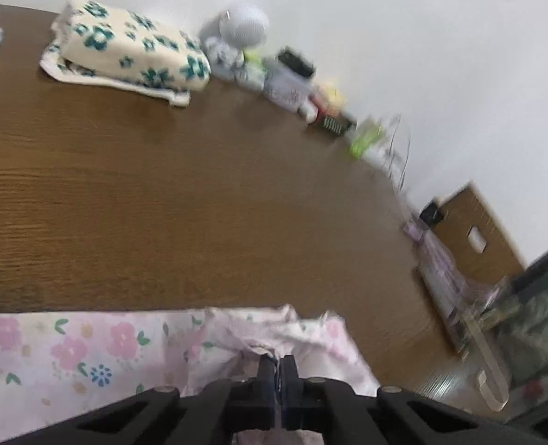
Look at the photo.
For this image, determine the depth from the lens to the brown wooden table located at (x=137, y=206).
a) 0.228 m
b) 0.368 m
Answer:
a
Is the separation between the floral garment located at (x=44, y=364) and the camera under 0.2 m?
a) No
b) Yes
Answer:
b
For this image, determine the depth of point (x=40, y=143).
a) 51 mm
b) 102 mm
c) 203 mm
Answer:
c
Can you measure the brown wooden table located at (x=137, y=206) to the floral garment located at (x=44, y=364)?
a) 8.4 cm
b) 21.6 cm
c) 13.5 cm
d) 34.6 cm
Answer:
c
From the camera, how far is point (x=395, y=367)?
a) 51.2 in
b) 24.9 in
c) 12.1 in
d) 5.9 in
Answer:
c
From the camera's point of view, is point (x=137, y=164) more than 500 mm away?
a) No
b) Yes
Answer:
a
